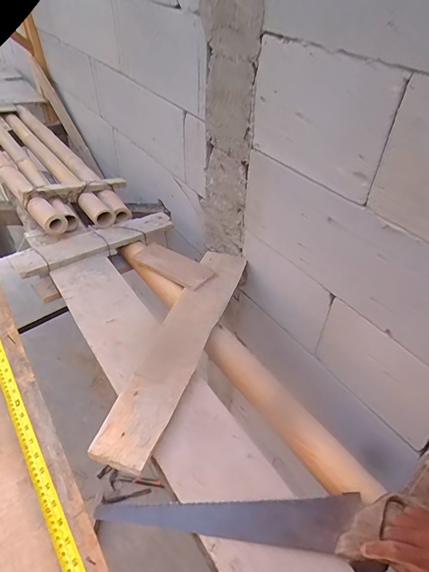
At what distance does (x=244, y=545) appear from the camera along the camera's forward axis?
49.6cm

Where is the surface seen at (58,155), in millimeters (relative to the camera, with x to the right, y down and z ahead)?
(-547, -457, 1327)

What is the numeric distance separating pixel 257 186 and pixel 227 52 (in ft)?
0.866

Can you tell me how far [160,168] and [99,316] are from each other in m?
0.585

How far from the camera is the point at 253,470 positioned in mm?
575

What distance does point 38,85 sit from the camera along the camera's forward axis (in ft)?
6.045

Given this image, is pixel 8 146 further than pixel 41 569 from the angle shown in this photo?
Yes

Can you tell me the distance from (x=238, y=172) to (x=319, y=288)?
1.043ft

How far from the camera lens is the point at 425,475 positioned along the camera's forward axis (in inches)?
24.95

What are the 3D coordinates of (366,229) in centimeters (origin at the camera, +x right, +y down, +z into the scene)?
(25.1, -9.4, 62.7)

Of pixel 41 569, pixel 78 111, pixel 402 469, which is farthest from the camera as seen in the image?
pixel 78 111

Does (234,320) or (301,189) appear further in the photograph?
(234,320)

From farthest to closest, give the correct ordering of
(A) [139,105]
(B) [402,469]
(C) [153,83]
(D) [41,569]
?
(A) [139,105], (C) [153,83], (B) [402,469], (D) [41,569]

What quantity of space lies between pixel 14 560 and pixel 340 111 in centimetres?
81.1

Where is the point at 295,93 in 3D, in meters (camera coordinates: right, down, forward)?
(0.139, -0.329, 0.648)

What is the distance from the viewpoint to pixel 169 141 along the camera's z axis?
107.2cm

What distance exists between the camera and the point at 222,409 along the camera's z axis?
25.20 inches

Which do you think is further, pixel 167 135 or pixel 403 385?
pixel 167 135

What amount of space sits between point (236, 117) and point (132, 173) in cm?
69.7

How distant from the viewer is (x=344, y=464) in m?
0.591

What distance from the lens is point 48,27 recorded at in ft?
5.323

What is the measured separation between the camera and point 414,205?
1.757 feet

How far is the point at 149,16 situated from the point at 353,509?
1108 millimetres
